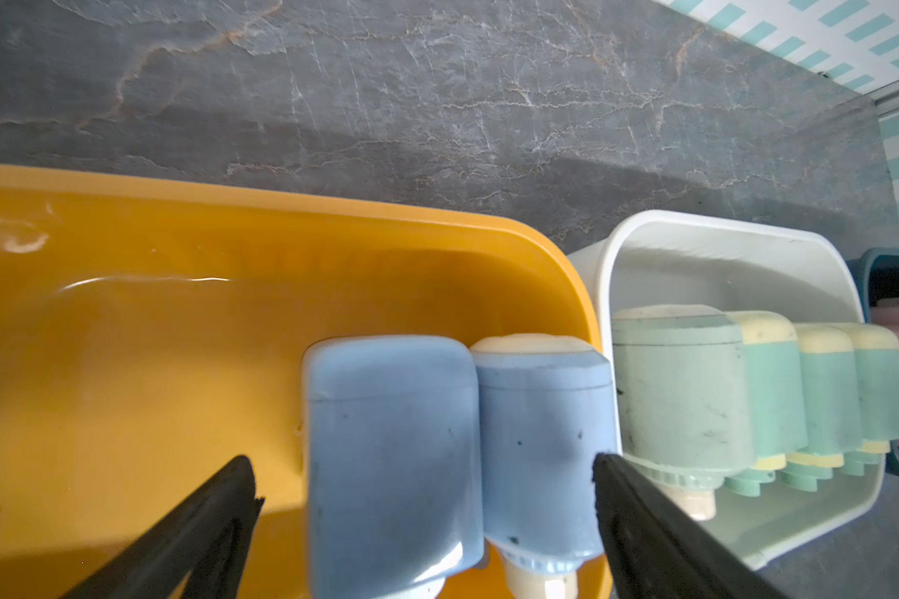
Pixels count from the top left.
**Question:** fingertip offset to the yellow bin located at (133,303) in gripper frame?
[A] left 4.7 inches / up 0.7 inches / forward 2.4 inches
[B] right 4.7 inches / up 0.7 inches / forward 2.4 inches
**Answer:** [A] left 4.7 inches / up 0.7 inches / forward 2.4 inches

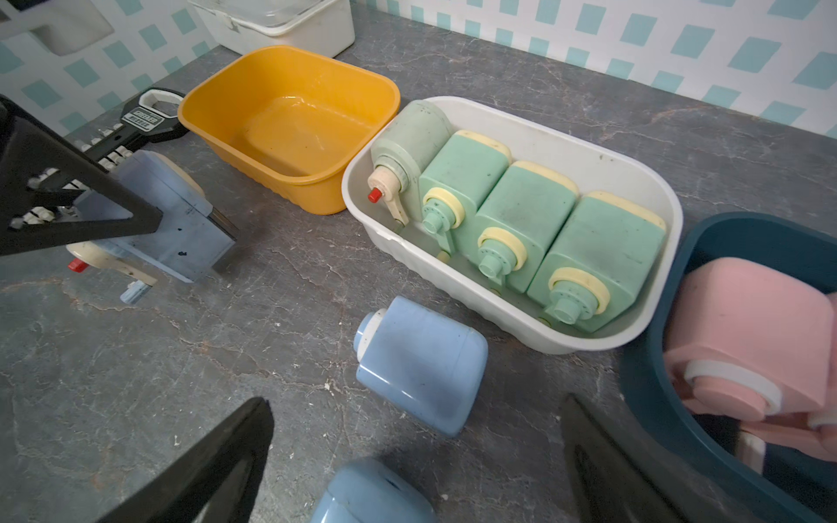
**Question:** fingertip offset to the white tub located at (597,168) in gripper frame?
[A] left 6.2 inches / down 1.4 inches / forward 7.7 inches
[B] right 6.2 inches / up 1.4 inches / forward 7.7 inches
[C] right 6.2 inches / down 1.4 inches / forward 7.7 inches
[D] left 6.2 inches / up 1.4 inches / forward 7.7 inches
**Answer:** [B] right 6.2 inches / up 1.4 inches / forward 7.7 inches

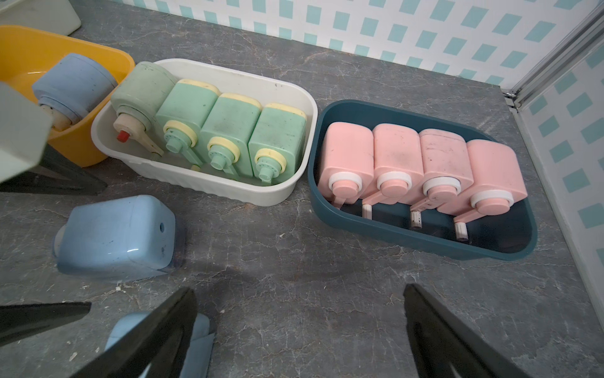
**Question:** fingertip offset to the white tub located at (267,89) in gripper frame?
[A] right 1.8 inches / up 2.5 inches / forward 10.6 inches
[B] left 1.8 inches / up 2.5 inches / forward 10.6 inches
[C] left 1.8 inches / down 2.5 inches / forward 10.6 inches
[D] right 1.8 inches / down 2.5 inches / forward 10.6 inches
**Answer:** [B] left 1.8 inches / up 2.5 inches / forward 10.6 inches

